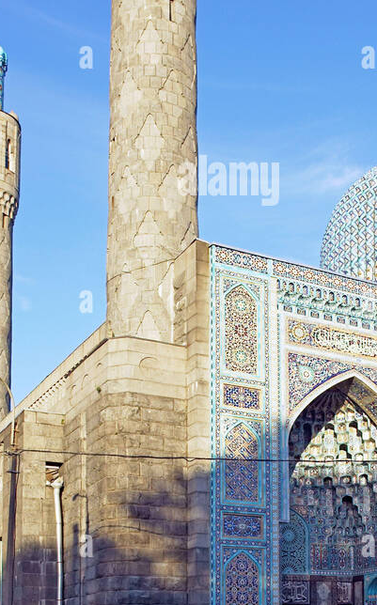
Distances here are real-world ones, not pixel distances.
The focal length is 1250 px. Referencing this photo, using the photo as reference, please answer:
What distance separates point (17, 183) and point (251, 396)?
20.6 meters

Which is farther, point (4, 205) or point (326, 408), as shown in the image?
point (4, 205)

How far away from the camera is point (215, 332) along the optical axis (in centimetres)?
2311

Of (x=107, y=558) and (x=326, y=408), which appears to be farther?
(x=326, y=408)

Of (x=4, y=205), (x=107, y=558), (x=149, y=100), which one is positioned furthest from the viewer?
(x=4, y=205)

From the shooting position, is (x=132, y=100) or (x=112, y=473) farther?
(x=132, y=100)

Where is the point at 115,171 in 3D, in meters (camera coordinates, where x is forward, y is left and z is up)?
(26.35, 1.55, 2.78)

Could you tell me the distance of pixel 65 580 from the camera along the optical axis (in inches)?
960

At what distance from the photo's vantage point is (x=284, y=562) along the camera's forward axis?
83.8ft

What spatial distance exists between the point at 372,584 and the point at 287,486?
15.5ft

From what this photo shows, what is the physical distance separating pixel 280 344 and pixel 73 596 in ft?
19.9

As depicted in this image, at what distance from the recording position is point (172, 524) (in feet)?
73.5

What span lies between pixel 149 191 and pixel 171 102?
6.66ft

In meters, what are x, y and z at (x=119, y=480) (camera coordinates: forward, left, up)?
(21.85, 1.18, -3.07)

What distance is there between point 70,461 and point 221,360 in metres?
3.77

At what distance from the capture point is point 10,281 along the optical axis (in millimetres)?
40771

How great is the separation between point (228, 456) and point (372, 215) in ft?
57.2

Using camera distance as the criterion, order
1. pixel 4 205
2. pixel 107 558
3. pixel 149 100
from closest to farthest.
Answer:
pixel 107 558
pixel 149 100
pixel 4 205

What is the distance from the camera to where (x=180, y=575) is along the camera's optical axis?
22.3 m

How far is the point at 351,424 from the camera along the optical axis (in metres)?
26.7

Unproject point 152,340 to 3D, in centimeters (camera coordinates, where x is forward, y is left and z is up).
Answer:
(2306, 66, -70)

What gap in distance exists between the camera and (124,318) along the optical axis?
2485 cm

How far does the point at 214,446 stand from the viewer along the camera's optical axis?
22.6 meters
